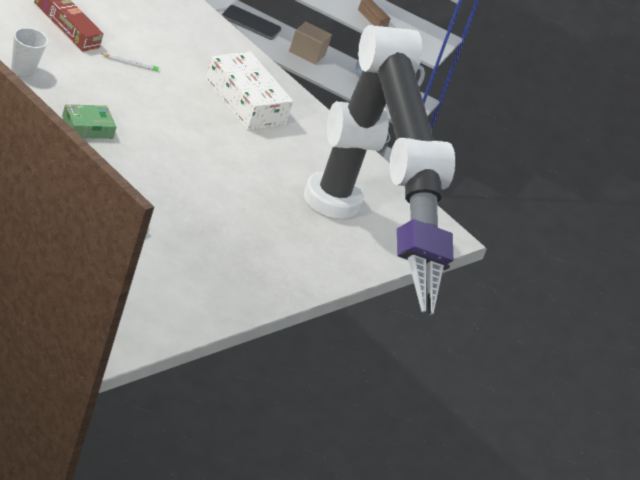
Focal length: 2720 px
Report the depth value at the cup at x=27, y=51. Give it in centimeters. Number only.
528

Report the depth value at the point at x=129, y=216. Give it in centimeters. Number only.
444

Report the depth value at the pencil at x=131, y=62. Give it in centimeters. Number only.
546

Report the depth value at the box at x=90, y=120. Give it in centimeters. Number only.
521

Report the depth value at the point at x=418, y=97. Give it in centimeters. Number only.
496

Report the depth value at the point at x=125, y=59. Give it in centimeters. Number only.
545

camera to the point at x=386, y=148 distance pls
Give it in centimeters. Number only.
663

